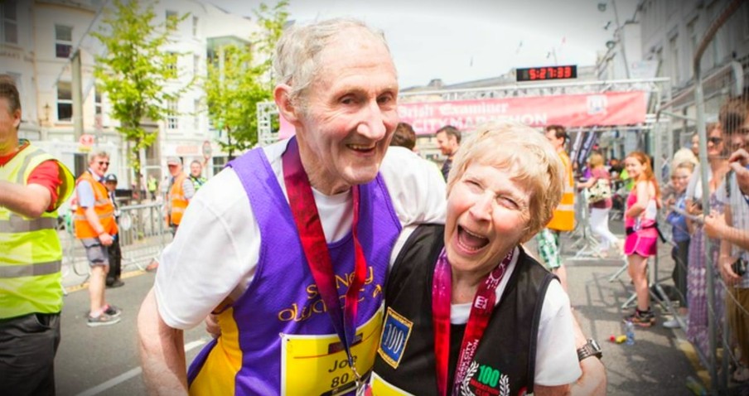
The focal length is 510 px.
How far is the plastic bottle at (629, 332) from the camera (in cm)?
482.8
